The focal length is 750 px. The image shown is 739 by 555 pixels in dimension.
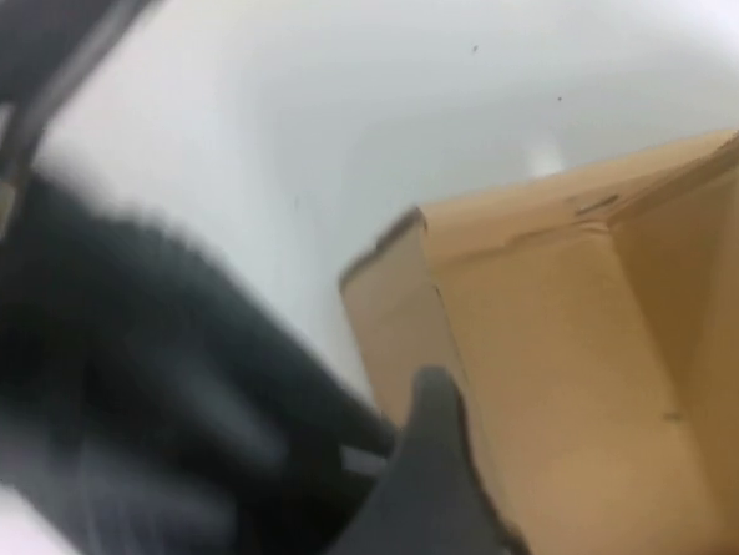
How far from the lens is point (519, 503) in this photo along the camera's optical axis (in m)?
0.459

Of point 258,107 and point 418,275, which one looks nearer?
point 418,275

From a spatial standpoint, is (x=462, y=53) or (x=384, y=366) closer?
(x=384, y=366)

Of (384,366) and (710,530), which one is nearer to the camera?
(384,366)

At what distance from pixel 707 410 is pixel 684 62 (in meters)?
0.286

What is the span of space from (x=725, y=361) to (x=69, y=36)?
0.447 m

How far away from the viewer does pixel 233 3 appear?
1.643ft

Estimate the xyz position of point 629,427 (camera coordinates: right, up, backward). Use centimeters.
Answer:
(17.0, -9.8, -49.8)

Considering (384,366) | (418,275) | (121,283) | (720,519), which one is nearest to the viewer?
(121,283)

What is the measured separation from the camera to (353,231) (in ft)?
1.572

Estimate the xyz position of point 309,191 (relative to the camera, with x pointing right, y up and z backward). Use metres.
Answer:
(-0.038, 0.055, -0.478)

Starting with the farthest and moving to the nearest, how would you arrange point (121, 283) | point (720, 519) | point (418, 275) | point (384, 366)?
point (720, 519)
point (384, 366)
point (418, 275)
point (121, 283)

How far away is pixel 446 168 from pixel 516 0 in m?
0.160

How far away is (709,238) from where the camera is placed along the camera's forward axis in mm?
458

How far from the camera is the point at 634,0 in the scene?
0.614 metres

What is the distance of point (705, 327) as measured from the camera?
1.561 feet

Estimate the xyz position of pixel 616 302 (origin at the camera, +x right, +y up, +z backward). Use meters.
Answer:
(0.169, -0.017, -0.520)

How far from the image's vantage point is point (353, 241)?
47.7 cm

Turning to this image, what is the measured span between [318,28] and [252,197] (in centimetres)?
13.7

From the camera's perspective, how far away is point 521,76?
557 mm

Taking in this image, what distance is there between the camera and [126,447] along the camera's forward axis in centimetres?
12.2

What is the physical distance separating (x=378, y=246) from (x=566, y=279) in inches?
6.93

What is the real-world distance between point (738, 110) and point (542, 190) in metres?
0.327
